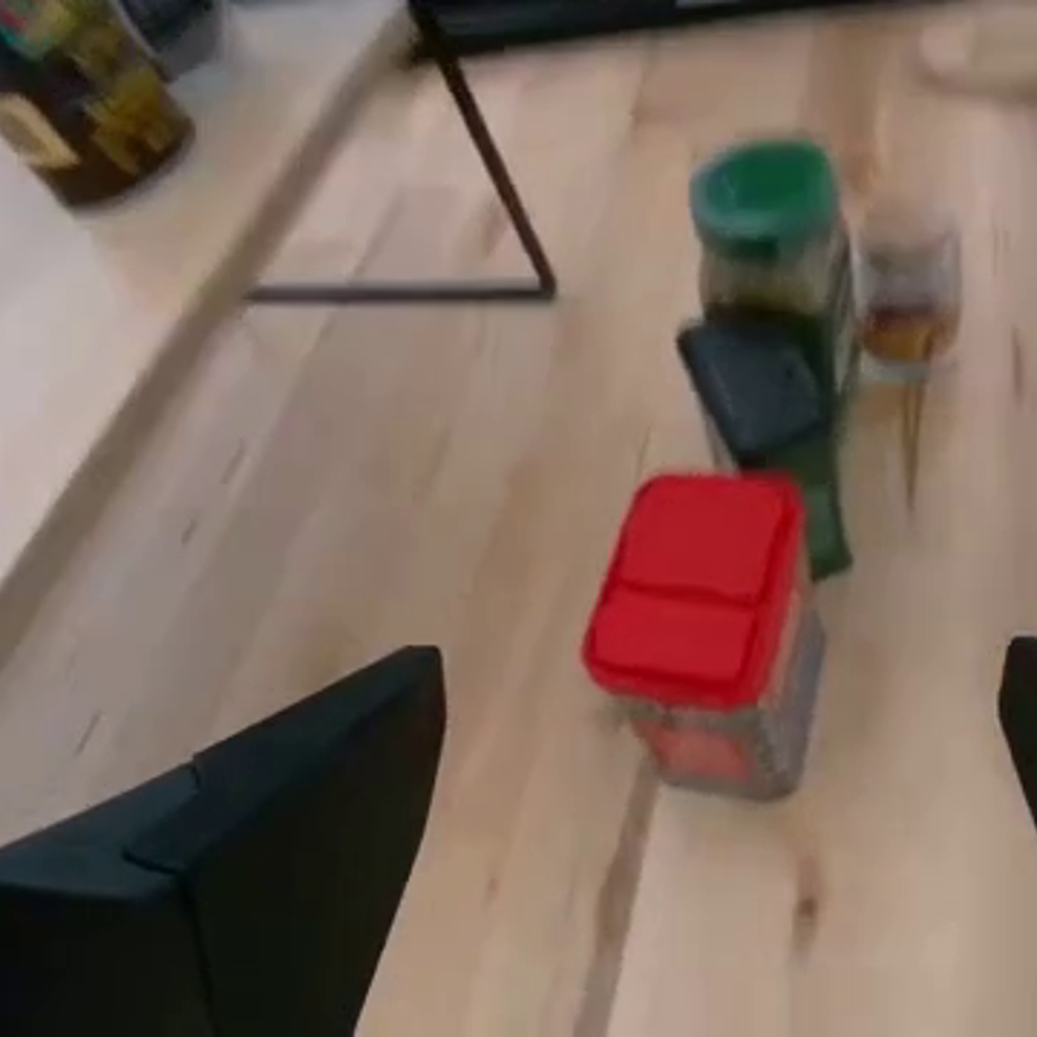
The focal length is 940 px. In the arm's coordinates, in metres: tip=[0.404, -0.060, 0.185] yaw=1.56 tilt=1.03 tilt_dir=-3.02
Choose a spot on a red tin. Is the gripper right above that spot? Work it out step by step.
Red tin: pixel (698, 620)
Where the gripper would land: (833, 1012)
Gap right in the picture ≈ -0.020 m
Gap up in the picture ≈ 0.073 m
Picture right, in the arm's axes = (cos(yaw), sin(yaw)) = (cos(1.56), sin(1.56)) = (0.011, 1.000)
Picture up, in the arm's axes = (-sin(yaw), cos(yaw)) = (-1.000, 0.011)
Move = gap right · picture right + gap up · picture up = -0.020 · (0.011, 1.000) + 0.073 · (-1.000, 0.011) = (-0.073, -0.019) m
Goal = tip + move = (0.404, -0.060) + (-0.073, -0.019) = (0.331, -0.079) m
Distance to move = √((-0.073)² + (-0.019)²) = 0.075 m
Lined up (within 0.02 m)? 0.075 ≥ 0.02, so no
